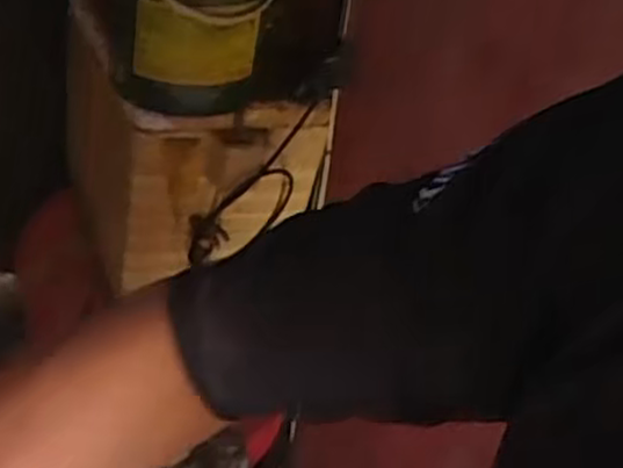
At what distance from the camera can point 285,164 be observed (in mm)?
1046

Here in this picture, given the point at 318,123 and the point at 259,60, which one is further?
the point at 318,123

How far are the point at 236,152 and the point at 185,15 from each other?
16.6 cm

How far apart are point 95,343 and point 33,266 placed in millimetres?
1002

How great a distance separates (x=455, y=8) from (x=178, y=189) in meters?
0.355

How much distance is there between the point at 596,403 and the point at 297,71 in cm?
77.3

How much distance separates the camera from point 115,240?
1101 millimetres

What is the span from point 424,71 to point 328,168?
0.195 m

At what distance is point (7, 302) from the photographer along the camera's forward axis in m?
2.027

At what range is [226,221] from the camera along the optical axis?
104.4 cm

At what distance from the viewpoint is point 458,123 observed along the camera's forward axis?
98.8 centimetres

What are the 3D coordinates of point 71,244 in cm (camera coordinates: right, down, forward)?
(-36.6, 1.5, 129.2)

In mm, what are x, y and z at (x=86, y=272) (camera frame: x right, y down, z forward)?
(-354, 59, 1335)

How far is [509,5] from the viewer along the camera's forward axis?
898 millimetres

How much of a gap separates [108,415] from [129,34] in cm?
59.8

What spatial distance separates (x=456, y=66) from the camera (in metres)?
0.958

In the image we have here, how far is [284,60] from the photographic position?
0.977 m

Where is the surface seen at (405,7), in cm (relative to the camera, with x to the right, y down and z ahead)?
(9.0, -23.0, 93.3)

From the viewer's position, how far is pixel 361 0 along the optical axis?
0.977 meters
